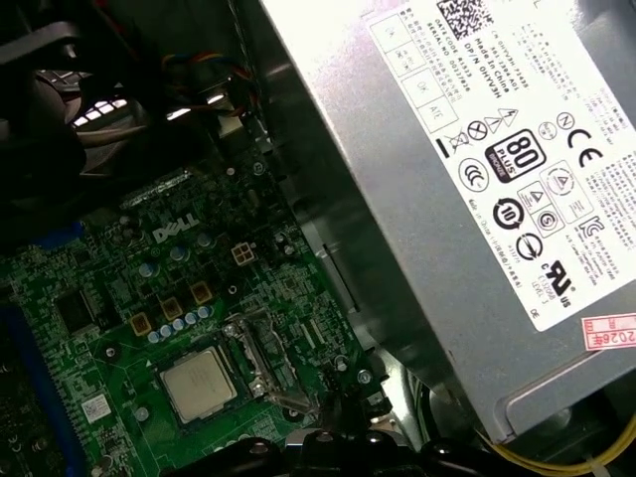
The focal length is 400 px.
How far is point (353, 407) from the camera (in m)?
0.21
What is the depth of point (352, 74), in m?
0.09
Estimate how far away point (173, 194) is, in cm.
22.7
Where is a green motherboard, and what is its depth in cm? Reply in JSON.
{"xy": [191, 330], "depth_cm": 21.9}
